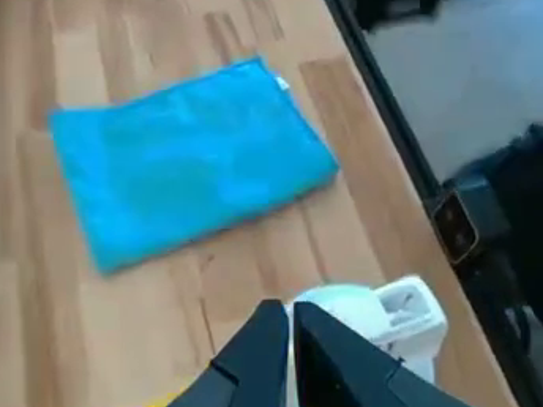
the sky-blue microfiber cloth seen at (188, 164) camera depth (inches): 16.6
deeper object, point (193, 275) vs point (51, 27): point (51, 27)
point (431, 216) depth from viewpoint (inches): 15.4
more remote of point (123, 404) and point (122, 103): point (122, 103)
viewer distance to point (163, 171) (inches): 16.5
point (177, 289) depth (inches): 14.7
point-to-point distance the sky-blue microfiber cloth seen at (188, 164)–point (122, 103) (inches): 4.1
